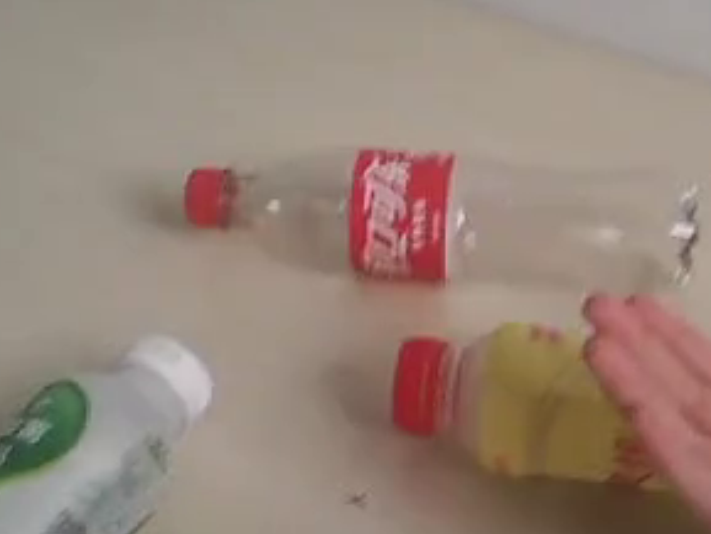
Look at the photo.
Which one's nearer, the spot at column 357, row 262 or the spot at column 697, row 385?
the spot at column 697, row 385
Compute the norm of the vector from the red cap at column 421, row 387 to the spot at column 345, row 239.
around 12.2 cm
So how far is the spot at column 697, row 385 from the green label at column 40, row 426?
around 23.3 cm
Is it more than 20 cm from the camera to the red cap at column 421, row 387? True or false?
true
